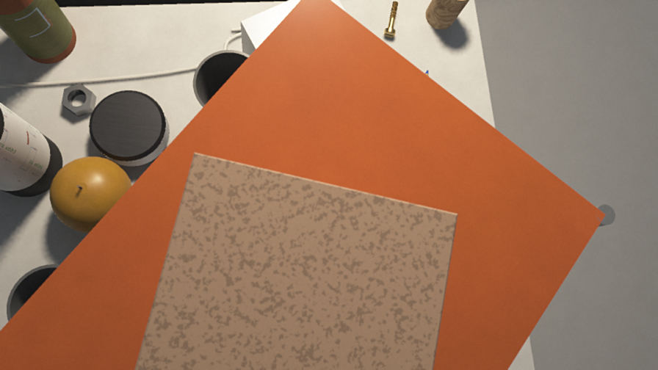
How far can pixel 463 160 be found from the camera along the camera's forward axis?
359 mm

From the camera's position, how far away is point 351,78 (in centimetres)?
36.0

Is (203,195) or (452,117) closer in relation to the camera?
(203,195)

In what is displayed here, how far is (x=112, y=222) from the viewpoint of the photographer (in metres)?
0.32

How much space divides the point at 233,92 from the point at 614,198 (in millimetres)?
1433

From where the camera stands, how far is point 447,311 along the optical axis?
1.108ft

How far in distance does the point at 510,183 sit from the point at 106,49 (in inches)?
20.78

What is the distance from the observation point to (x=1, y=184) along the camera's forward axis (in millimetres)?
550

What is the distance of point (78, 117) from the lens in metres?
0.65

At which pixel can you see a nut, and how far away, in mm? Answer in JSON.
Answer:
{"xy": [74, 92], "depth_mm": 641}

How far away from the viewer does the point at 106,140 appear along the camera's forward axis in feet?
2.00

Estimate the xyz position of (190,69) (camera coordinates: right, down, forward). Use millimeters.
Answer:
(-172, -144, 671)

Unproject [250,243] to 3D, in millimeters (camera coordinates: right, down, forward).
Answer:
(-34, 25, 235)

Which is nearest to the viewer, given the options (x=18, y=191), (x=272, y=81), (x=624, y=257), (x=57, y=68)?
(x=272, y=81)

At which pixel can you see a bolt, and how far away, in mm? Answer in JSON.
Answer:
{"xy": [391, 26], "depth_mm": 710}

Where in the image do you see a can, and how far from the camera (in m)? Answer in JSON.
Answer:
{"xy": [129, 128], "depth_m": 0.616}

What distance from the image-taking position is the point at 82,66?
65.9cm

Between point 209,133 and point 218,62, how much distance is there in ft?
0.95

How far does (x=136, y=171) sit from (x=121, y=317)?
0.36 meters

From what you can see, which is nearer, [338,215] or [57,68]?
[338,215]
